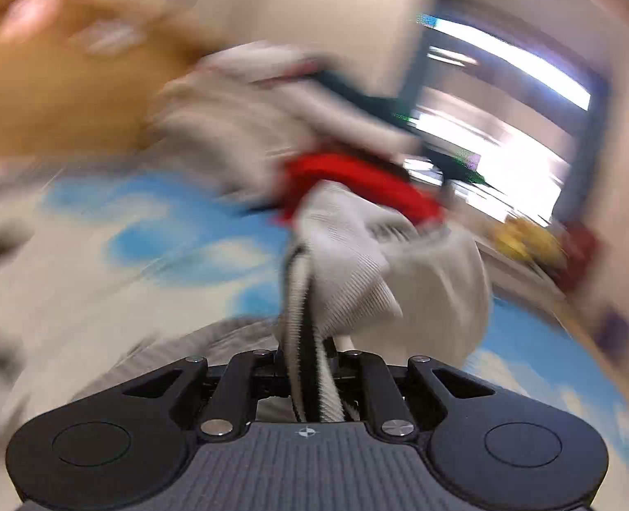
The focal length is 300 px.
<question>quick q: the spot at [63, 265] under 20cm from the cam? Yes or no?</question>
<answer>No</answer>
<question>What's the camera's distance to the spot at [146, 49] (cm)? Digits only.</question>
<answer>77.9</answer>
<question>hey which is further back, the spot at [262, 392] or the spot at [482, 182]</question>
<answer>spot at [482, 182]</answer>
<question>Depth estimate for the spot at [531, 207], please. In cm, please. Digits only.</question>
<answer>194.8</answer>
<question>What is the direct line distance between the spot at [146, 49] and the spot at [63, 265] (cm)? Digits only.</question>
<answer>89.1</answer>
<question>depth check: the spot at [371, 419] vs the spot at [167, 33], which is farther</question>
<answer>spot at [167, 33]</answer>
<question>Next, the distance between the spot at [167, 33] and the spot at [371, 419]. In cm, please. Digits only.</question>
<answer>129.6</answer>
